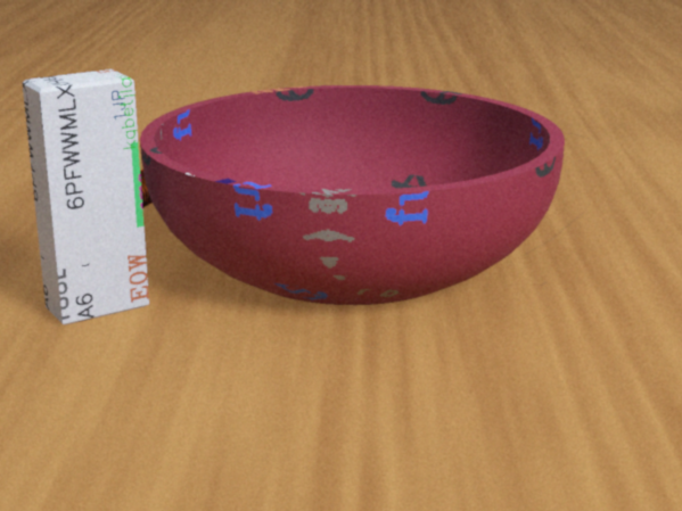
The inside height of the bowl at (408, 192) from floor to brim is 3 cm.
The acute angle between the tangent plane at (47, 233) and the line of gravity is 0°.
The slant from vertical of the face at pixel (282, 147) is 24°.
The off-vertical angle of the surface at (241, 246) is 20°.
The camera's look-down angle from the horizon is 21°.
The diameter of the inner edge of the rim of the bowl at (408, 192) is 10 cm.
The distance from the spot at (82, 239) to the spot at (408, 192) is 8 cm.
